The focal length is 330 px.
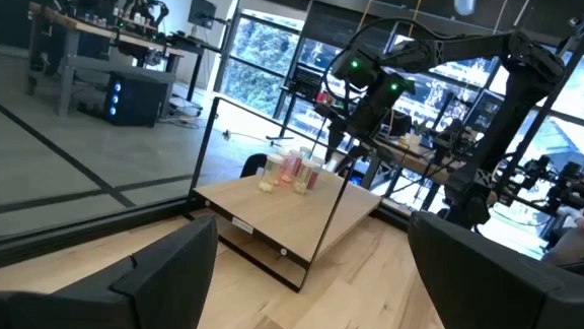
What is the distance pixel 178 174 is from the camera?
2.381m

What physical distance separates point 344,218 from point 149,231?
305mm

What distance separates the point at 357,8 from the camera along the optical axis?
3.768 metres

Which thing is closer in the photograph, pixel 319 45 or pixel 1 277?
pixel 1 277

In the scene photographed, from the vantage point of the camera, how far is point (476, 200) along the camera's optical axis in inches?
26.13

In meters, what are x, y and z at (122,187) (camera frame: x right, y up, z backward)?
(-1.019, -0.137, -1.930)

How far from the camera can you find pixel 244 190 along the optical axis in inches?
20.96

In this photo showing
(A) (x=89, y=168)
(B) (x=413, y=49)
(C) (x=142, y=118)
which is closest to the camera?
(B) (x=413, y=49)

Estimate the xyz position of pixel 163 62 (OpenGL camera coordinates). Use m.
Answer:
(-1.281, 1.017, -3.247)

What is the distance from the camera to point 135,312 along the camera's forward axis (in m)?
0.059

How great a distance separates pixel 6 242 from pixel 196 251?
1.077 feet

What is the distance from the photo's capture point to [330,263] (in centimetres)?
50.4

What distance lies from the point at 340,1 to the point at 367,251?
384.7 cm

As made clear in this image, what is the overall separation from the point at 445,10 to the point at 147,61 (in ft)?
10.238

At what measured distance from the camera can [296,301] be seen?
0.396 metres

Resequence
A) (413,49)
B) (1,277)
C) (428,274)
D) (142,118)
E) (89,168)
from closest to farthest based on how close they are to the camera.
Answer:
(428,274) < (1,277) < (413,49) < (89,168) < (142,118)

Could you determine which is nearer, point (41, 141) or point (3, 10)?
point (41, 141)

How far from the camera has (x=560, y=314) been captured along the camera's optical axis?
0.054 meters

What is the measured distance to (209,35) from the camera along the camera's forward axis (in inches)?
158.95

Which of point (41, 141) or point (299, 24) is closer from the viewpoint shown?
point (41, 141)

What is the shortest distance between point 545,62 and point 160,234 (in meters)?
0.700

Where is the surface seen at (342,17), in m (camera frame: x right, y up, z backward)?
(0.582, 1.705, -3.854)

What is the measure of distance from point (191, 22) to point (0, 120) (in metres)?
2.388
